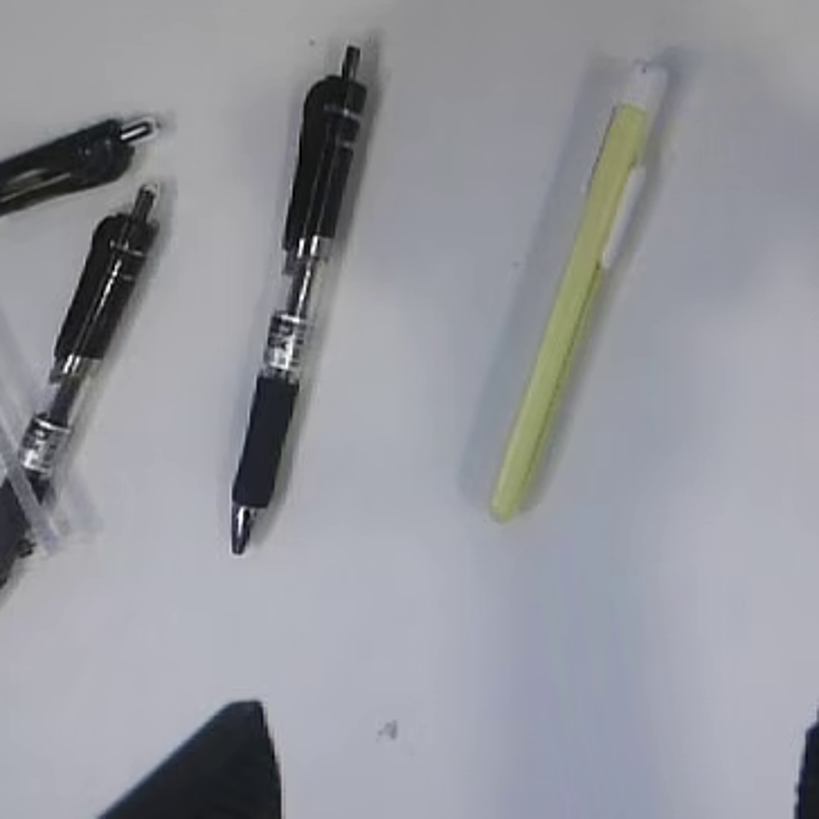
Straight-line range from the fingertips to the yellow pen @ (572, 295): 19 centimeters.
